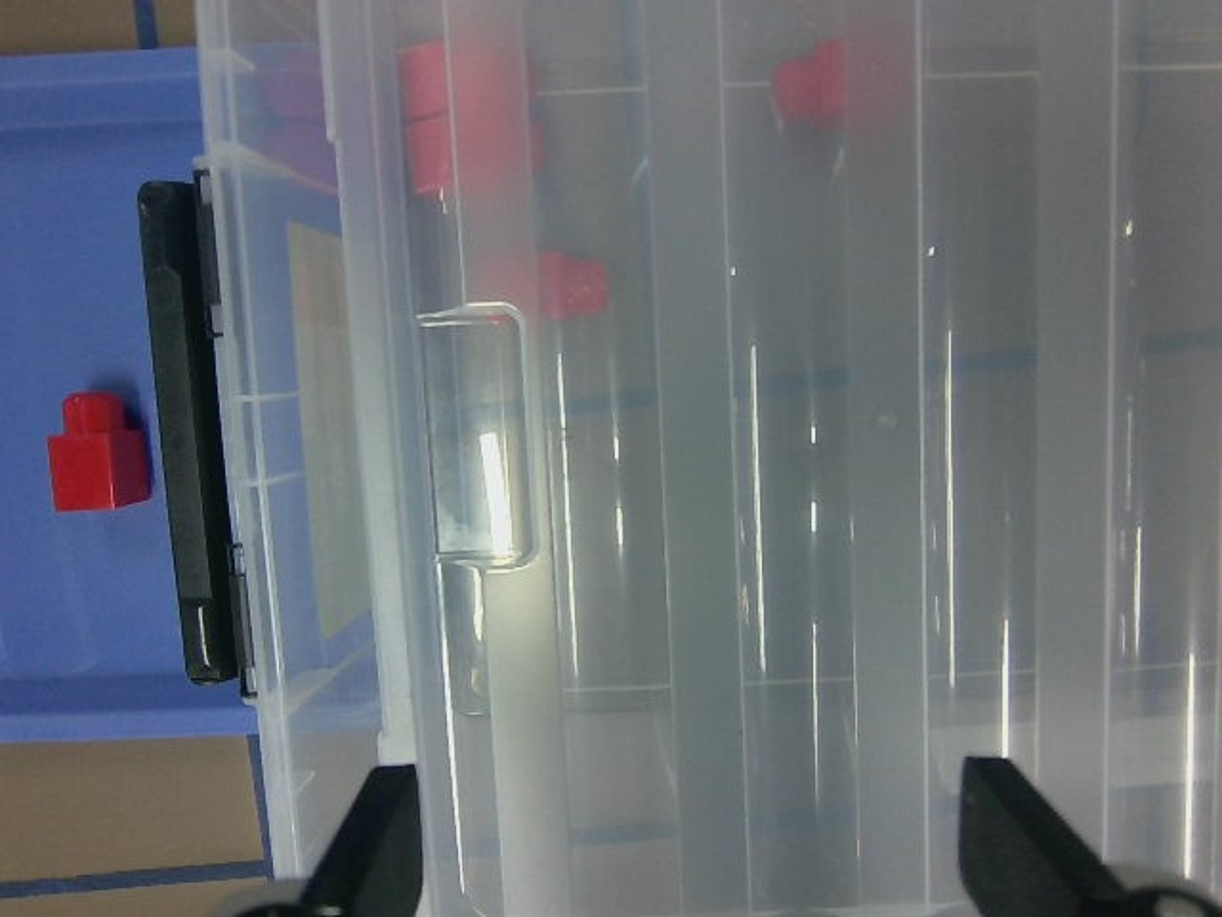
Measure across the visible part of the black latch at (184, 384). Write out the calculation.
Actual size ~ 17.6 cm
Opposite edges: (164, 182), (214, 682)
Size in the image = sqrt((214 - 164)**2 + (682 - 182)**2) = 502 px
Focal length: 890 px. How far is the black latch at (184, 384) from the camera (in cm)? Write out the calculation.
Distance from the camera = focal length * actual size / size in the image = 890 * 17.6 / 502 = 31.2 cm
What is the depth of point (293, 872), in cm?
30.1
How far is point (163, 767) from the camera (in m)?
0.478
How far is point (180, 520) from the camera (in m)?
0.313
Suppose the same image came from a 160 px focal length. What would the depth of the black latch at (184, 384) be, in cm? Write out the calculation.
Distance from the camera = focal length * actual size / size in the image = 160 * 17.6 / 502 = 5.6 cm
